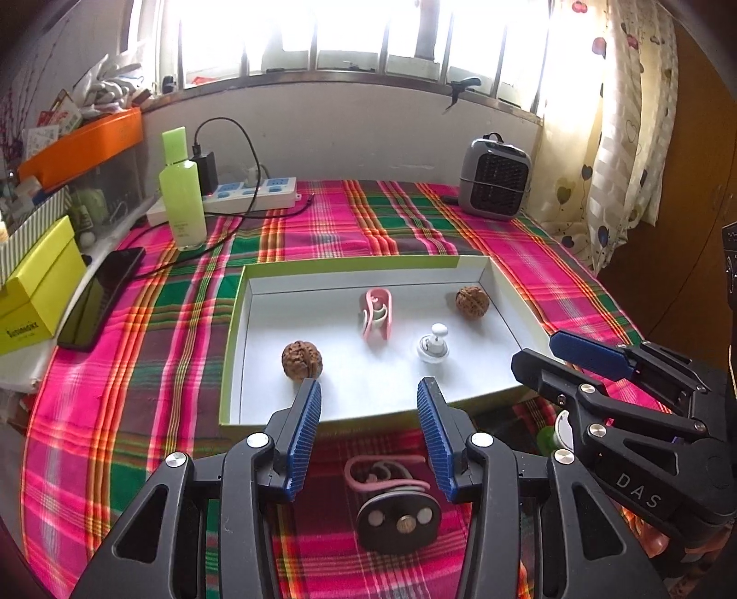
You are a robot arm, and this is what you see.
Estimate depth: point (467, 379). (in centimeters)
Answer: 20.6
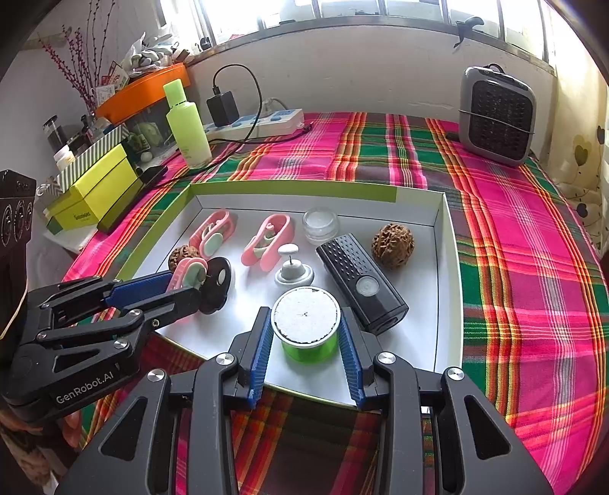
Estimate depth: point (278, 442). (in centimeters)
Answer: 9.7
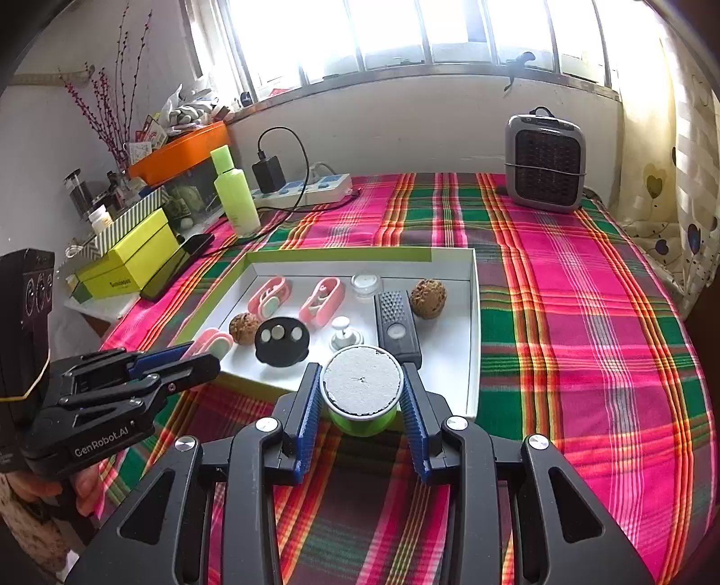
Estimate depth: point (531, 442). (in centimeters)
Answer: 6.5
